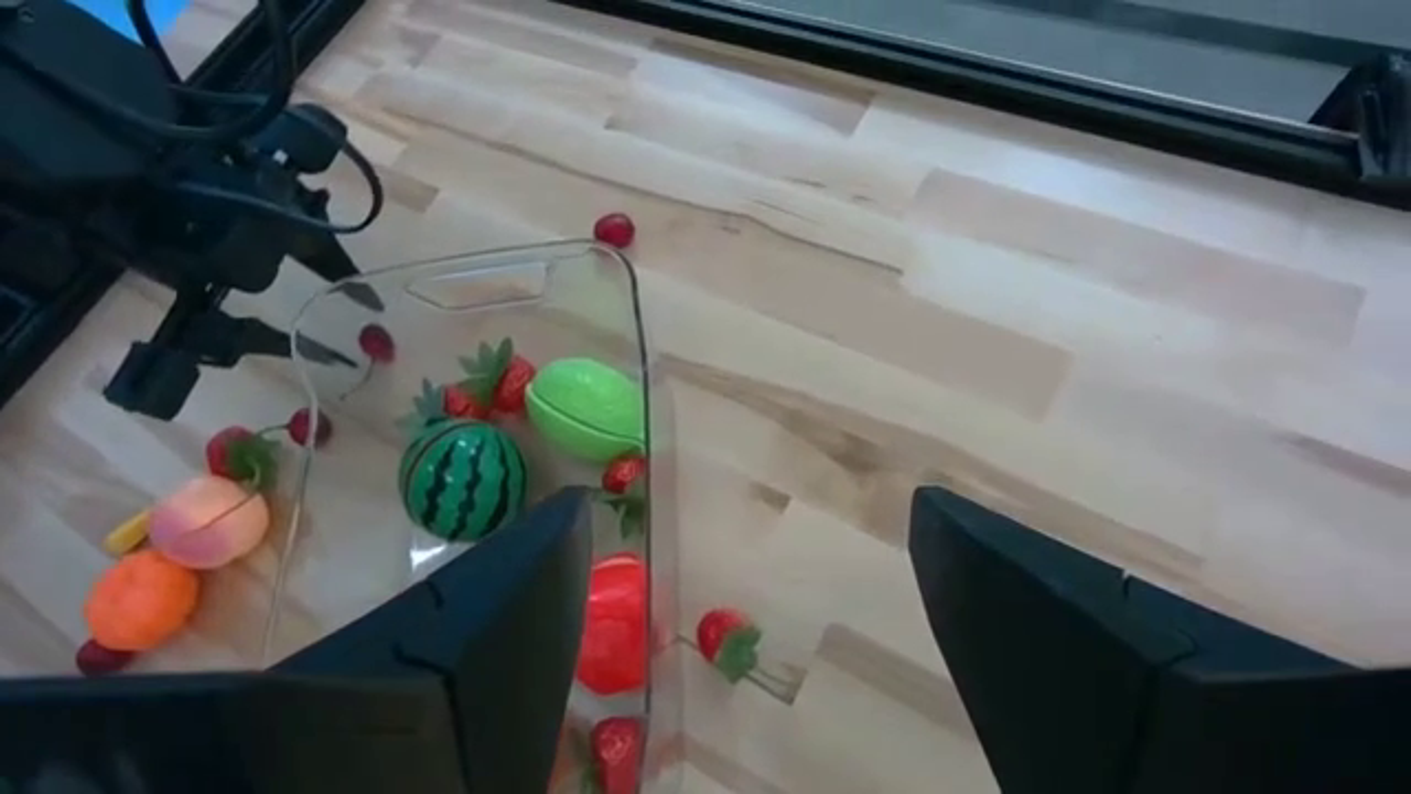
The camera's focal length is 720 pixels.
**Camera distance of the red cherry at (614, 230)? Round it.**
17 inches

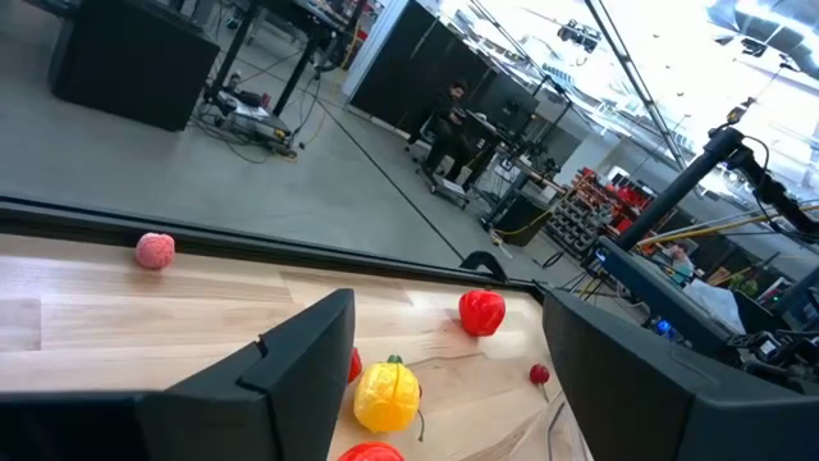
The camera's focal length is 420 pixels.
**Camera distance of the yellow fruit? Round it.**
11 inches

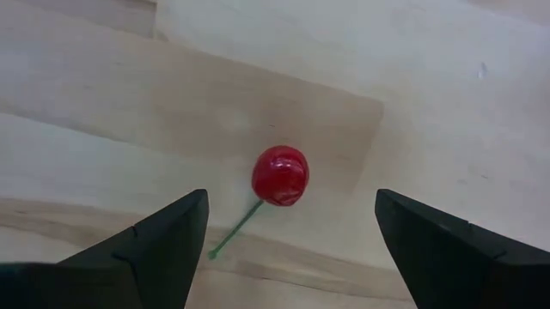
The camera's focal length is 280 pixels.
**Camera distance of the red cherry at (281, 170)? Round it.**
4 inches

